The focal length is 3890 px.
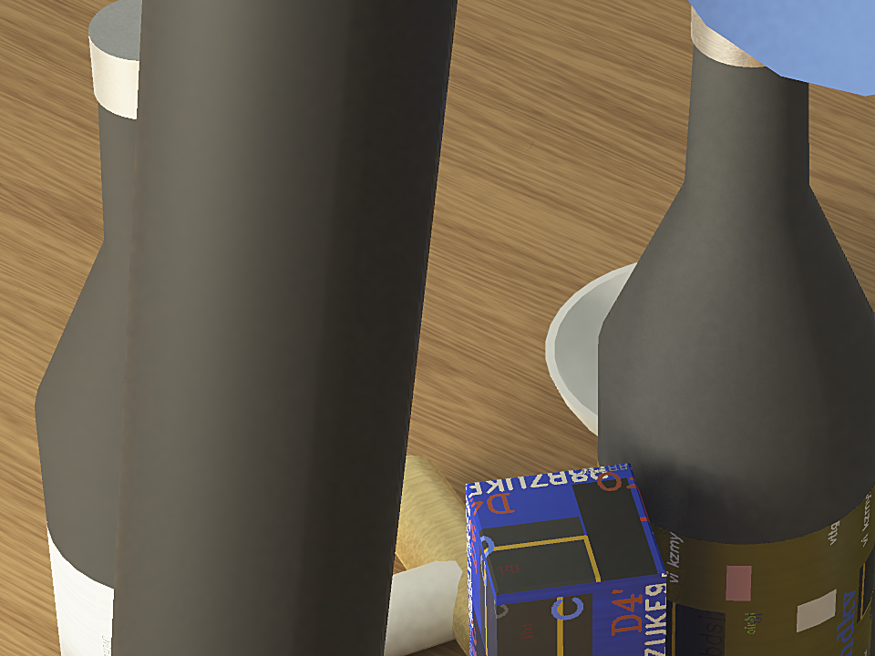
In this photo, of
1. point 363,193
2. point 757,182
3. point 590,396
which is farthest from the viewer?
point 590,396

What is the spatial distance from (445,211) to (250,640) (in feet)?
1.954

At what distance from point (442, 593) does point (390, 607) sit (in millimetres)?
17

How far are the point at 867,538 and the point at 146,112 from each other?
1.163 feet

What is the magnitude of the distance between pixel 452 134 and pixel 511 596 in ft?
1.612

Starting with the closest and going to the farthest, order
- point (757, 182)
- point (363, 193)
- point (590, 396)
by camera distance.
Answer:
point (363, 193) → point (757, 182) → point (590, 396)

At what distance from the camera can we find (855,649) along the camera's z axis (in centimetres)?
106.1

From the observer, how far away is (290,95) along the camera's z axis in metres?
0.718

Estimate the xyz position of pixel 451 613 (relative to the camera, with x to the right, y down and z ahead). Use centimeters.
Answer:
(0.4, 8.8, 119.5)

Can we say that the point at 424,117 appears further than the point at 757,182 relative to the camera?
No

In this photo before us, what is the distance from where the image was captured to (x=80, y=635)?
1.029 m

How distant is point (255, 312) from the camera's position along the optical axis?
0.752 meters

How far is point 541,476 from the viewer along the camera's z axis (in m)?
0.996

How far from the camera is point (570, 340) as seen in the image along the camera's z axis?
1.295 meters

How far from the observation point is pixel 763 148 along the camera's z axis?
0.968 metres

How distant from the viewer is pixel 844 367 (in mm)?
1000

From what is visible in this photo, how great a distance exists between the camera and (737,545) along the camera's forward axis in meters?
1.016

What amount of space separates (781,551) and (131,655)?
24.3 centimetres

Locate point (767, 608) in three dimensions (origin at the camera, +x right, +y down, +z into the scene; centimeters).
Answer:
(8.7, 7.4, 103.0)

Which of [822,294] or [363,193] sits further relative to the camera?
[822,294]

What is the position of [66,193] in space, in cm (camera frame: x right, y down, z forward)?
(-13.4, -4.9, 140.9)
